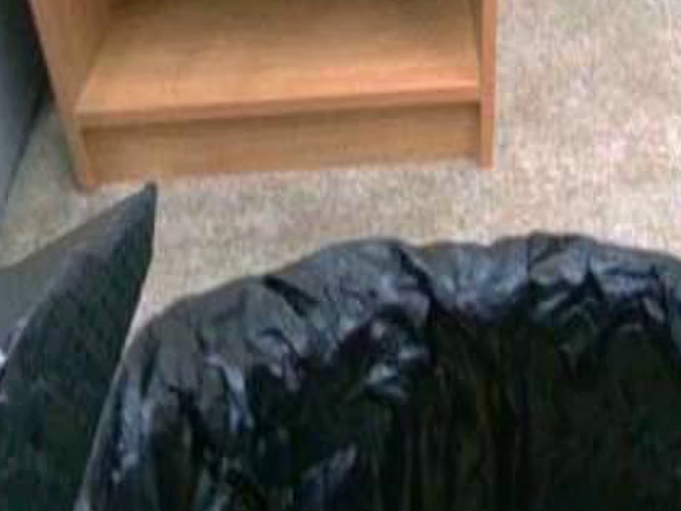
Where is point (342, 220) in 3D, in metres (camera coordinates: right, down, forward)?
(0.004, -0.024, 0.718)

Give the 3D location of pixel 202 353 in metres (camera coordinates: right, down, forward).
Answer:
(-0.041, 0.022, 0.245)

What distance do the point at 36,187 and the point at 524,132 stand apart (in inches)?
18.52

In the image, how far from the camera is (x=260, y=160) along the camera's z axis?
2.478 feet

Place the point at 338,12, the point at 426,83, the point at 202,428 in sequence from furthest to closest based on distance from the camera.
the point at 338,12 > the point at 426,83 > the point at 202,428

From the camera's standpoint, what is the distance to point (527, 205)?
703mm

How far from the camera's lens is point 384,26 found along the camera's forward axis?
30.56 inches

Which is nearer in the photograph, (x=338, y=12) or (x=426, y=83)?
(x=426, y=83)

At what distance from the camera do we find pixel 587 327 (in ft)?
0.837

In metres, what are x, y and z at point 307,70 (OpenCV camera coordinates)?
(-0.028, -0.129, 0.738)

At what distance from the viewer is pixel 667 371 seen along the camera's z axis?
0.251 metres

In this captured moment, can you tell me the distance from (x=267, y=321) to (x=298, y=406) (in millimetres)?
22

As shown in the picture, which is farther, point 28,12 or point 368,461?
point 28,12

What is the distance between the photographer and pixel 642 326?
25.1 cm

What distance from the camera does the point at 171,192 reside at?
29.83 inches

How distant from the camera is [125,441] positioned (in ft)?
0.759

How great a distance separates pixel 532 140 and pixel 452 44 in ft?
0.346

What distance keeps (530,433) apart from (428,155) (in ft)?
1.634

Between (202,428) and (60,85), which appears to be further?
(60,85)

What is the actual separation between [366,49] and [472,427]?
0.523m

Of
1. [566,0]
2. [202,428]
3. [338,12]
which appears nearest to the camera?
[202,428]

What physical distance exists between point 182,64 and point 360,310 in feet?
1.809

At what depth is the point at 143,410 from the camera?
235 mm
